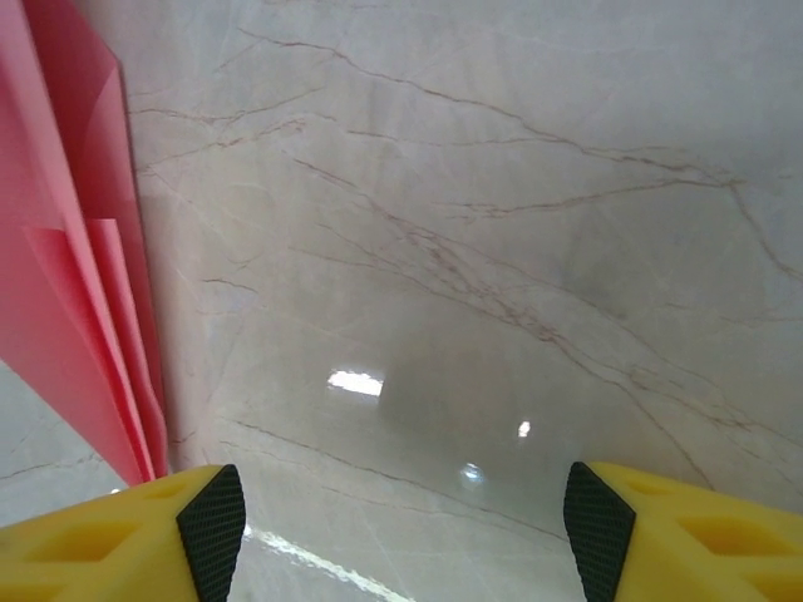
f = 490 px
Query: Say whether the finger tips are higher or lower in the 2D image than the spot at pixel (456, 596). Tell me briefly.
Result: In the 2D image, the finger tips appear higher than the spot at pixel (456, 596).
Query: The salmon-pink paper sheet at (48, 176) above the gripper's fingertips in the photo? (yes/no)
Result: Yes.
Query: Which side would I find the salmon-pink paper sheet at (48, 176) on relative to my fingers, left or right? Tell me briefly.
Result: From what I can see, left.
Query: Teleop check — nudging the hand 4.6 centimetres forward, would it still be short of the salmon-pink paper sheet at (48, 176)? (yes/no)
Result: Yes
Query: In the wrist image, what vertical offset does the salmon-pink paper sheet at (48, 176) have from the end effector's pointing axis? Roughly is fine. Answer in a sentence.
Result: Move 4 centimetres up.
